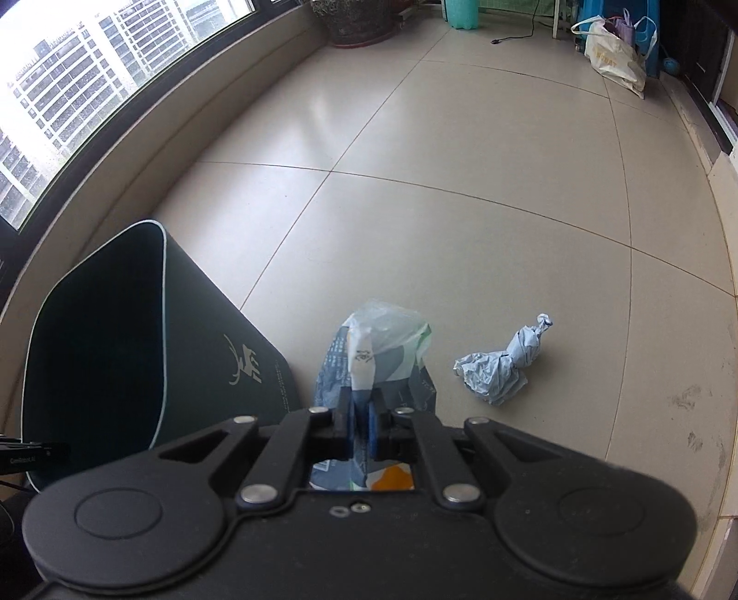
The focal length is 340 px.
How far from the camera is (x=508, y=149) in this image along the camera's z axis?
62.3 centimetres

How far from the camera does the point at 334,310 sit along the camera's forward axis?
1.762 feet

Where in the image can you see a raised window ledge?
(151, 139)

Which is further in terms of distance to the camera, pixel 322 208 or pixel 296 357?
pixel 322 208

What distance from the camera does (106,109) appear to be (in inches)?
23.89

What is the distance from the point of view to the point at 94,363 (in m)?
0.32

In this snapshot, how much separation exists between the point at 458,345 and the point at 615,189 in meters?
0.49

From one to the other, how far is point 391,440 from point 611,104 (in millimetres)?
1119

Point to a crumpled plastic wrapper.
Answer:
(377, 341)

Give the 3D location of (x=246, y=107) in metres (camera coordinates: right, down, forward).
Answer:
(-0.376, -0.681, 0.931)

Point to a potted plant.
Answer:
(356,19)

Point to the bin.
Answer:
(92, 332)

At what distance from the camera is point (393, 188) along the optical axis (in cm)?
62.6

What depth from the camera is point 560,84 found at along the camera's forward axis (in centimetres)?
72.0

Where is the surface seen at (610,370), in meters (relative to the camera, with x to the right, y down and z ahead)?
(0.364, 0.080, 0.406)

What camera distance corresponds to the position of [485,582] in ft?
0.12

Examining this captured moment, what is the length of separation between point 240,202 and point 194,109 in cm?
41.8

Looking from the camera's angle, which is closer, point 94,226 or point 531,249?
point 531,249

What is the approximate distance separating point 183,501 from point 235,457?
25 millimetres

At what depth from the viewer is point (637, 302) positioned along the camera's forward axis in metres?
0.43

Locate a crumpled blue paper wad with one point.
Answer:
[501, 365]

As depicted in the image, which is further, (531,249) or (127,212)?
(127,212)
